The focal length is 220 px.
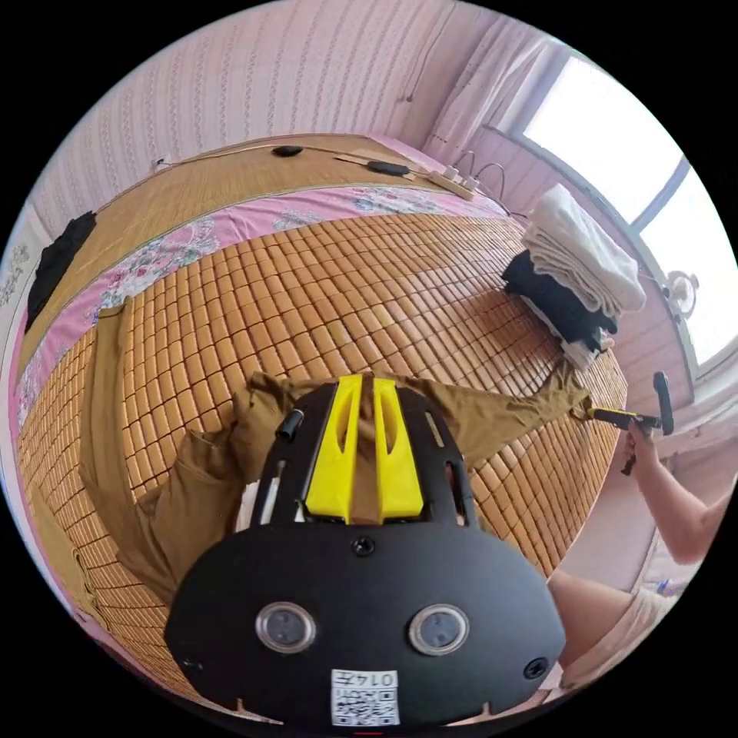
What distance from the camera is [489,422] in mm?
315

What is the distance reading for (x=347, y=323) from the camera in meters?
0.319

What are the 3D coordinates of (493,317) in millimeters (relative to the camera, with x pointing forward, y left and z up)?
(406, -256, 123)

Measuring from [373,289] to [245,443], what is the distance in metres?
0.302

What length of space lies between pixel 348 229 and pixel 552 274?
0.450 meters

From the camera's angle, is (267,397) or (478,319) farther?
(478,319)

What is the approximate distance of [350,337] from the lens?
1.025 feet

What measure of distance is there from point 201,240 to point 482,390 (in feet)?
2.085

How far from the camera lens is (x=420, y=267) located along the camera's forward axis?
15.97 inches

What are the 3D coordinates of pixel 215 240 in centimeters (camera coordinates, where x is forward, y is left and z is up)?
(33.1, 32.8, 28.7)

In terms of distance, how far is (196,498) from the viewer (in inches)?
7.36

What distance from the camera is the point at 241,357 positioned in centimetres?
26.5

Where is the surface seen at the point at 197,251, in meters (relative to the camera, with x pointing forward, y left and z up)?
(0.313, 0.355, 0.255)

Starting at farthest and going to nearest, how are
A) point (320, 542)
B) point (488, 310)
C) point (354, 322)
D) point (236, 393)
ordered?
1. point (488, 310)
2. point (354, 322)
3. point (236, 393)
4. point (320, 542)

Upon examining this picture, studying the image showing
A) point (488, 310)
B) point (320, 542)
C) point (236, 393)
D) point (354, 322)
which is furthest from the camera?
point (488, 310)

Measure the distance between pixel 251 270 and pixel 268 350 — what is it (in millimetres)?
170

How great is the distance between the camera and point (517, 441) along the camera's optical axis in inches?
12.36

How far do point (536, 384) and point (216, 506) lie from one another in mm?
575

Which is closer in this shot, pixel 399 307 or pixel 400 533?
pixel 400 533

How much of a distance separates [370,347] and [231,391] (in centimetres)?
20.1

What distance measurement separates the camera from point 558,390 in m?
0.383

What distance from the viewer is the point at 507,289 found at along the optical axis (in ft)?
1.473

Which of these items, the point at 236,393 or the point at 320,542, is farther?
the point at 236,393
